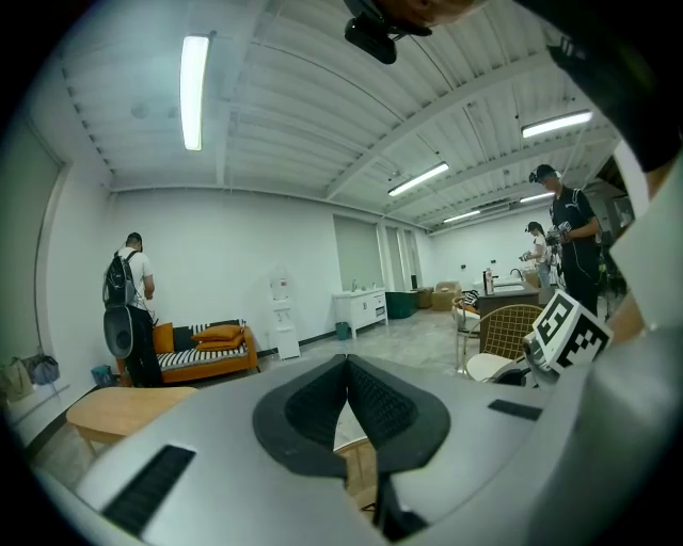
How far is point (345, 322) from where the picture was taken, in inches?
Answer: 113 inches.
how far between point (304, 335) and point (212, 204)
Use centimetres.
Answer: 267 centimetres.
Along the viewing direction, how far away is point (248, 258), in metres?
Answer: 2.31 metres.
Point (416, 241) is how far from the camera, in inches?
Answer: 207 inches.
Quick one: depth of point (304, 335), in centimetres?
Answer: 271 centimetres.
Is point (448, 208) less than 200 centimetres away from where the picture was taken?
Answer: No.
